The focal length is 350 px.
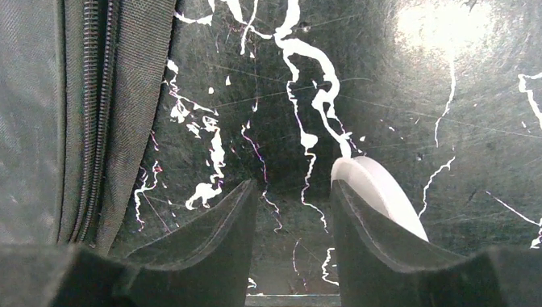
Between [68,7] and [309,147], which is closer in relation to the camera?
[68,7]

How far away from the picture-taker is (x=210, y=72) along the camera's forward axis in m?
0.132

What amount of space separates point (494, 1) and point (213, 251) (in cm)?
11.0

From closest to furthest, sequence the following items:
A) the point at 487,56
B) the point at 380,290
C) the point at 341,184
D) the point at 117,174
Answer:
the point at 380,290
the point at 487,56
the point at 341,184
the point at 117,174

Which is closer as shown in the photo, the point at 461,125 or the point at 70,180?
the point at 461,125

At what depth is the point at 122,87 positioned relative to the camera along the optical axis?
14.0cm

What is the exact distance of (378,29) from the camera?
113 millimetres

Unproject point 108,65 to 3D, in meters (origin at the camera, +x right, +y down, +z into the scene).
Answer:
(-0.059, -0.032, 0.130)

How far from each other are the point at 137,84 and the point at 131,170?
1.62 inches

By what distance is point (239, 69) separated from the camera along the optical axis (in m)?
0.130

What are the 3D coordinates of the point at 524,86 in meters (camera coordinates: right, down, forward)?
(0.089, -0.024, 0.115)

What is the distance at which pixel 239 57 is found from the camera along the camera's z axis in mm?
127

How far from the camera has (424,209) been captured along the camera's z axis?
151 mm

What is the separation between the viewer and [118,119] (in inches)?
5.84

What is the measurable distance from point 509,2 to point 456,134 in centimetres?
4.8

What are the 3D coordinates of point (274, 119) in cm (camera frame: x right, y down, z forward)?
(0.2, -1.3, 13.9)

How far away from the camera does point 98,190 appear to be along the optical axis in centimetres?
16.4

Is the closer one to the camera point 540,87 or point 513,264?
point 513,264

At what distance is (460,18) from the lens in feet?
0.350

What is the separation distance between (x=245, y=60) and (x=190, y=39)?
0.021 meters

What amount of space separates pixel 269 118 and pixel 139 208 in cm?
8.7

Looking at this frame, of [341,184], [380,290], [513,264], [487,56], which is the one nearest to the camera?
[513,264]

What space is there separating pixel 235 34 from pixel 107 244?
13.5cm
